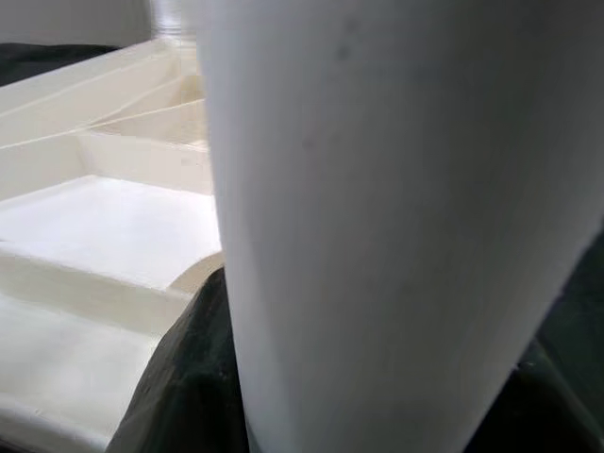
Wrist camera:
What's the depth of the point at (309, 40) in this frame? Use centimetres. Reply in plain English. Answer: Estimated at 4.5 centimetres.
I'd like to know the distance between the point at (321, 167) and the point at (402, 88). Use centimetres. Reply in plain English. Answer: The distance is about 1.4 centimetres.
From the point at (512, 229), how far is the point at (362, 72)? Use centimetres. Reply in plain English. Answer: My estimate is 2.9 centimetres.
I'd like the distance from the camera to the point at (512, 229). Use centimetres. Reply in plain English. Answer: About 5.2 centimetres.
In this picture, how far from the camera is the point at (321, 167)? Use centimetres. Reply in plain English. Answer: It's roughly 5.0 centimetres from the lens.
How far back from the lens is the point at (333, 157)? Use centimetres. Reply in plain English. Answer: It's about 4.9 centimetres away.
